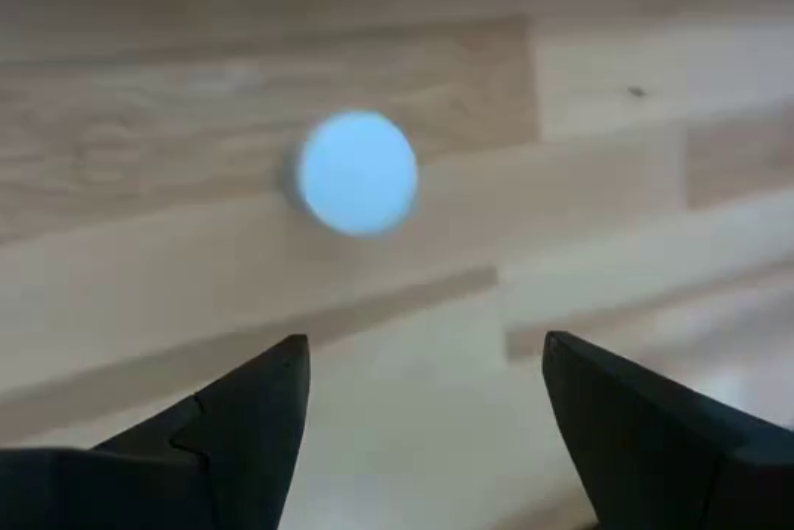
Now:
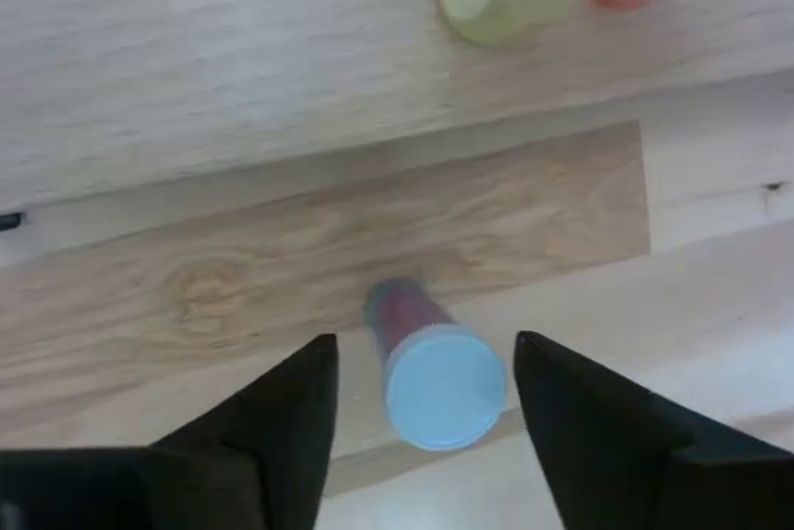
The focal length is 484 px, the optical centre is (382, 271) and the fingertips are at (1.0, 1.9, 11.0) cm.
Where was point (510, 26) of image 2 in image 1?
out of view
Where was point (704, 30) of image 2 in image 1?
out of view
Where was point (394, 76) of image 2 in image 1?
out of view
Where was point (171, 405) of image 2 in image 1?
[66, 262]
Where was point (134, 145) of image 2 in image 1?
out of view
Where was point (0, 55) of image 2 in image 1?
out of view
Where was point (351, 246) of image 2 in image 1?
[264, 103]
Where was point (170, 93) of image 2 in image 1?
out of view
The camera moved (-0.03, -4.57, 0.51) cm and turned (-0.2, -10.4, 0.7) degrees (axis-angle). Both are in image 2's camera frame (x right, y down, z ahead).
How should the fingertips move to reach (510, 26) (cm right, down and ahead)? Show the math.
In image 1: out of view, so can't triangulate
Depth ≈ 10.3 cm
Right of the camera = (x - centre x) × depth / focal length = (510 - 382) × 10.3 / 484 = 2.7 cm
Down from the camera = (y - centre y) × depth / focal length = (26 - 271) × 10.3 / 484 = -5.2 cm
Offset = (right, down, depth) - fingertips = (2.7, -5.2, 10.3) - (1.0, 1.9, 11.0) = (1.7, -7.1, -0.7) cm
Between the fingers? no
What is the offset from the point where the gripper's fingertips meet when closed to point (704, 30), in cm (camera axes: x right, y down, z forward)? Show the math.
In image 1: out of view, so can't triangulate
Depth ≈ 11.0 cm
Right of the camera = (x - centre x) × depth / focal length = (704 - 382) × 11.0 / 484 = 7.3 cm
Down from the camera = (y - centre y) × depth / focal length = (30 - 271) × 11.0 / 484 = -5.5 cm
Offset = (right, down, depth) - fingertips = (7.3, -5.5, 11.0) - (1.0, 1.9, 11.0) = (6.3, -7.4, 0.0) cm
Between the fingers? no
